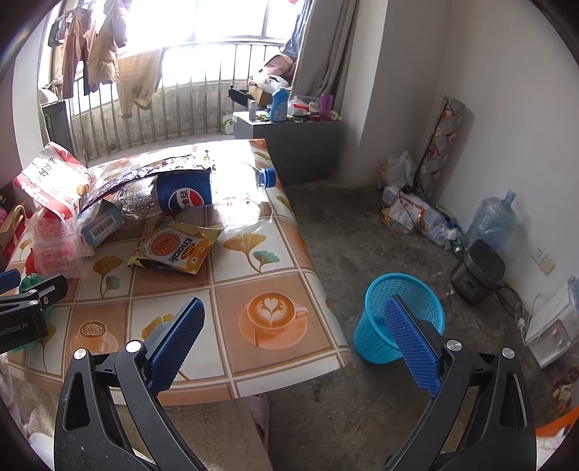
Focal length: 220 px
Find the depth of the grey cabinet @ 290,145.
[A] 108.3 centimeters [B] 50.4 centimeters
[A] 108.3 centimeters
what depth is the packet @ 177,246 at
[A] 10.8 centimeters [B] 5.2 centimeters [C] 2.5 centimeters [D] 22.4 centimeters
[D] 22.4 centimeters
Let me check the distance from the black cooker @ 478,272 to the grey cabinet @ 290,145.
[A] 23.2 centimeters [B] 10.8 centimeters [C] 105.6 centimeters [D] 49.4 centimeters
[C] 105.6 centimeters
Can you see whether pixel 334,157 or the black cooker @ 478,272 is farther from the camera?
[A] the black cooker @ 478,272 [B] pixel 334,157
[B] pixel 334,157
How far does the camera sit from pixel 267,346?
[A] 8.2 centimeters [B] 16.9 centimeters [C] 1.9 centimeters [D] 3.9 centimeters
[B] 16.9 centimeters
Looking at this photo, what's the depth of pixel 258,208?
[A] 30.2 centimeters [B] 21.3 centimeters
[A] 30.2 centimeters
